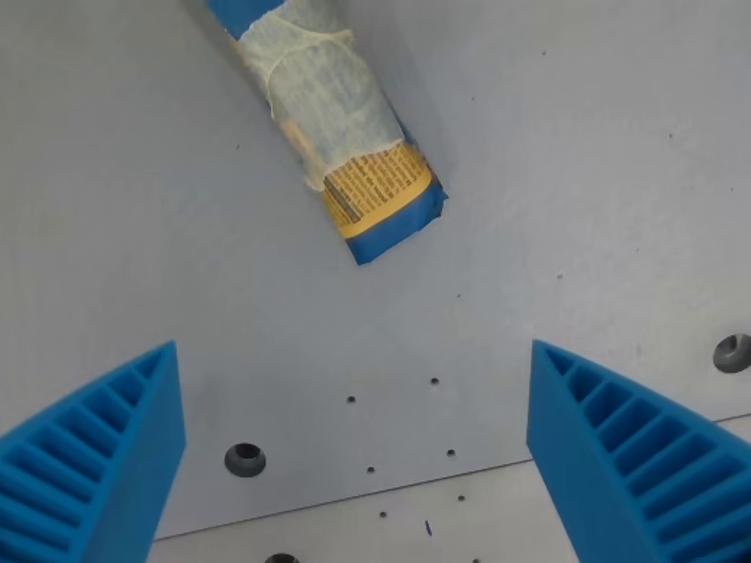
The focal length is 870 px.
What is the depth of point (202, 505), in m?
0.394
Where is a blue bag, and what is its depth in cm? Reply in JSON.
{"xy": [332, 124], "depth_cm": 29.7}
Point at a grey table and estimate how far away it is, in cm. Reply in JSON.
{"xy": [57, 189], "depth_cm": 33.3}
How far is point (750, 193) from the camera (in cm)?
33.6
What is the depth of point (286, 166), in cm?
33.0
